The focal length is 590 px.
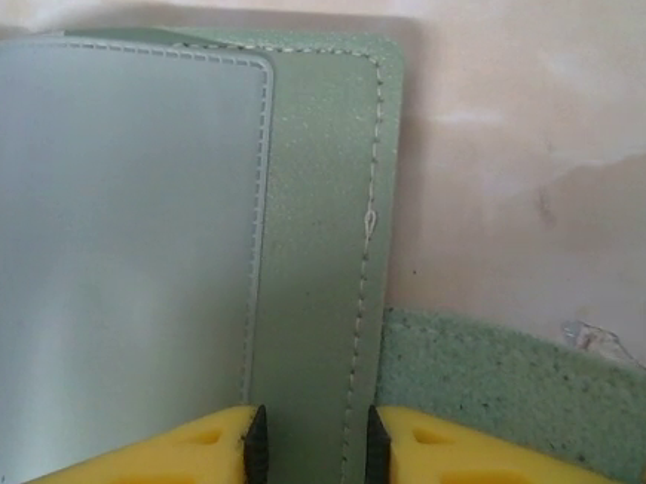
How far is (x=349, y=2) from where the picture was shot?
94 mm

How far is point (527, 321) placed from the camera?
0.089m

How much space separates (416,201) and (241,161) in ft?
0.093

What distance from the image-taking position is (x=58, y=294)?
98 mm

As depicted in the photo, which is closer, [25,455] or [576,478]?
[576,478]

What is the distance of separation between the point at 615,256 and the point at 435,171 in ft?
0.095

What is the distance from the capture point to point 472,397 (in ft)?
0.289

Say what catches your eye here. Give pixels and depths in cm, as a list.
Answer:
- wallet (315,224): 9.0 cm

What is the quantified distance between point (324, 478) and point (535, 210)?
5.3 cm

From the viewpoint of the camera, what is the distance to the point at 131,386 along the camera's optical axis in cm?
9.6

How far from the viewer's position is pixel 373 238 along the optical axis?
0.089 metres

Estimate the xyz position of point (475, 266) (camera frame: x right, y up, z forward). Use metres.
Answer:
(0.024, -0.004, 0.091)

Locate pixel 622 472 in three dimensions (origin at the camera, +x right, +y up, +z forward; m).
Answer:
(0.041, -0.032, 0.082)

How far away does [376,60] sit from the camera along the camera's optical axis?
0.290 feet

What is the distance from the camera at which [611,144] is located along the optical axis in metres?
0.085

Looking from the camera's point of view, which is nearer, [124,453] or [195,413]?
[124,453]

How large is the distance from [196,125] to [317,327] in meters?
0.037
